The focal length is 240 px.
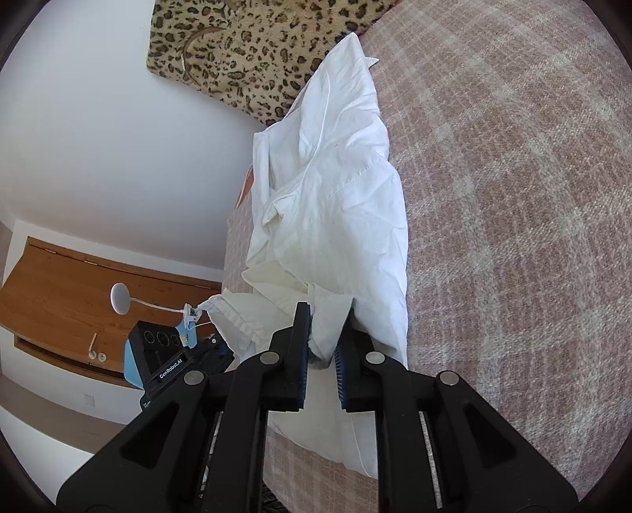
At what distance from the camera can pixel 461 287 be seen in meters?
0.097

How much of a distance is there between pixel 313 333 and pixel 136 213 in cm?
123.7

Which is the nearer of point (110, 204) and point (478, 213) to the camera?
point (478, 213)

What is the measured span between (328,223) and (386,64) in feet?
0.562

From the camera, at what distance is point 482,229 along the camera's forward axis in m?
0.092

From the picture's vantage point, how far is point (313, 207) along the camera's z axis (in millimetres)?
155

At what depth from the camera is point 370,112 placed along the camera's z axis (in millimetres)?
156

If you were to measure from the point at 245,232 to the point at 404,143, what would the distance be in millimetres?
398

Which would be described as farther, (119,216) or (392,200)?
(119,216)

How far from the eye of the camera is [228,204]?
0.919 metres

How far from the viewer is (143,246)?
53.59 inches

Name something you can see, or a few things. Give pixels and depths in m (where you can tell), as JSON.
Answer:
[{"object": "blanket", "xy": [514, 237], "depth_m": 0.078}, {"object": "wooden desk", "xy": [79, 300]}, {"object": "small white lamp", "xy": [121, 299], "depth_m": 0.582}]

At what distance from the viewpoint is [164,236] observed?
4.014 ft

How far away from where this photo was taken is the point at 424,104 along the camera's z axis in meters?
0.133

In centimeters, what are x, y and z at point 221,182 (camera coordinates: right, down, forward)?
(-32.5, -23.0, 77.5)

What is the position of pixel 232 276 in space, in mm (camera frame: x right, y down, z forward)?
(-184, 57, 514)

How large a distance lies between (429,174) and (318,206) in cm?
7.1

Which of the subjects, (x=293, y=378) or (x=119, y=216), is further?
(x=119, y=216)
